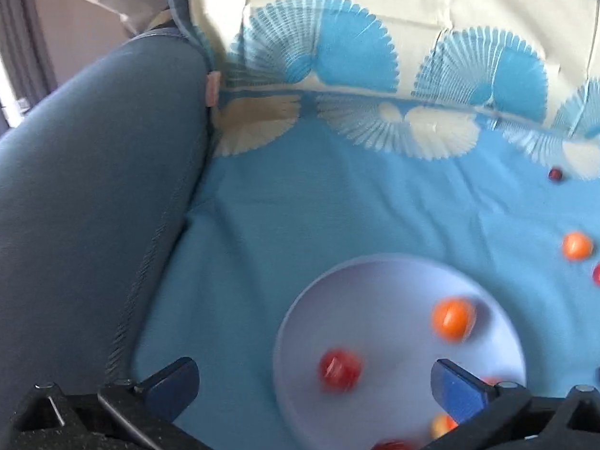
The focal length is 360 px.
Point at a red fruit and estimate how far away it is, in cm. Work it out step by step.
Location: (339, 365)
Edges: (318, 366), (360, 373)
Apparent span = √((360 − 318)² + (373 − 366)²) = 43 px
Real span ≈ 3.1 cm
Depth = focal length × real span ÷ apparent span = 360 × 3.1 ÷ 43 = 26.0 cm
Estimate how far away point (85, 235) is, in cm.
21.3
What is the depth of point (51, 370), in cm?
15.8
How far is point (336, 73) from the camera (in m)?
0.485
